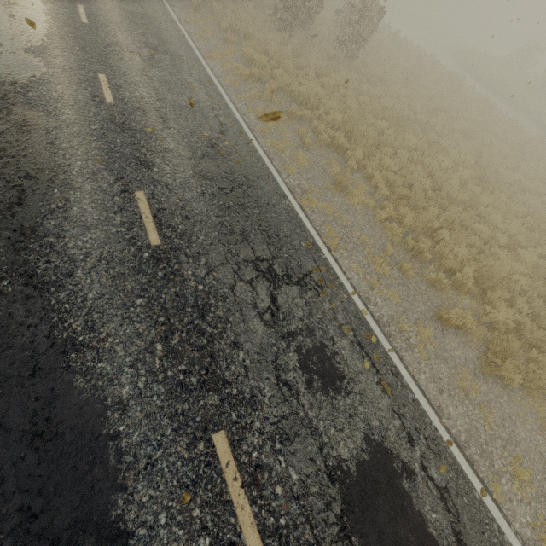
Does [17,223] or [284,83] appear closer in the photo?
[17,223]

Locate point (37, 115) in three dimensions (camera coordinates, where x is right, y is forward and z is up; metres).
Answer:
(-5.53, 6.39, 3.69)

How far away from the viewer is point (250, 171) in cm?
743

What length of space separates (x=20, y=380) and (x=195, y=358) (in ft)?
7.39

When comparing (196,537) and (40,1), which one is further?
(40,1)

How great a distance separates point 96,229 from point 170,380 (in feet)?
10.5

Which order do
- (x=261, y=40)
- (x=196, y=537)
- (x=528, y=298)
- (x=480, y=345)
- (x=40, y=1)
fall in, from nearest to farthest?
1. (x=196, y=537)
2. (x=480, y=345)
3. (x=528, y=298)
4. (x=40, y=1)
5. (x=261, y=40)

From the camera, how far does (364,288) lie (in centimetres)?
646

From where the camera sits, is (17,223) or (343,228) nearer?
(17,223)

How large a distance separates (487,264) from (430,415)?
5.24m

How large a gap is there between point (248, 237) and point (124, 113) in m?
4.97

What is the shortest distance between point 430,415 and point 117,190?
7.60 meters

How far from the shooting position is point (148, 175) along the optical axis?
6250mm

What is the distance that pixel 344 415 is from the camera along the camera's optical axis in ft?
14.8

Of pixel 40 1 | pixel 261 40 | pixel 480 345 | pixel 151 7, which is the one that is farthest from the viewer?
pixel 261 40

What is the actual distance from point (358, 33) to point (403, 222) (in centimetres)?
1242

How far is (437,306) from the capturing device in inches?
268

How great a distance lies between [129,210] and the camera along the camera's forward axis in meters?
5.58

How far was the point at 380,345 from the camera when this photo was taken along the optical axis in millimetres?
5539

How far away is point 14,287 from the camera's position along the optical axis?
426 cm

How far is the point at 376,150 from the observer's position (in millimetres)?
10602

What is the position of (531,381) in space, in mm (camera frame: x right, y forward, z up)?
(5757, 6090, -2426)

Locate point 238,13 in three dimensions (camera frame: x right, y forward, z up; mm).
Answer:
(-1802, 14234, 13545)
